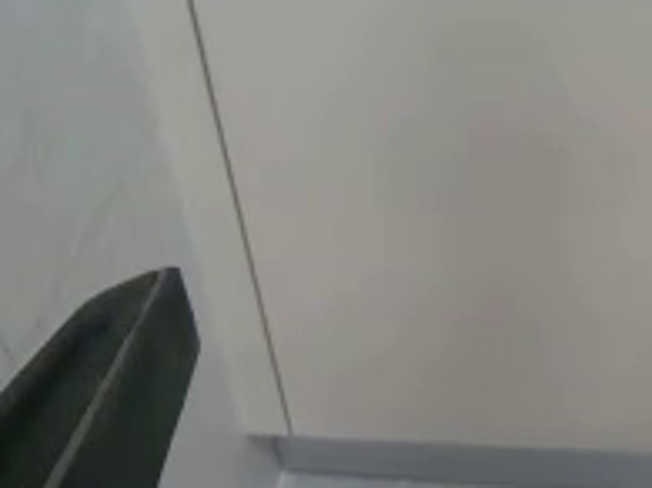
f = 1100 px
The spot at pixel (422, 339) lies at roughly 74.1 centimetres from the camera.
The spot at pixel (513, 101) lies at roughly 61.8 centimetres from the camera.
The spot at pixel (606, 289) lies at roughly 68.6 centimetres from the camera.
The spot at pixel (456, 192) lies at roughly 66.3 centimetres from the camera.
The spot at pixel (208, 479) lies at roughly 77.0 centimetres from the camera.
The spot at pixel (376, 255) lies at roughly 70.6 centimetres from the camera.
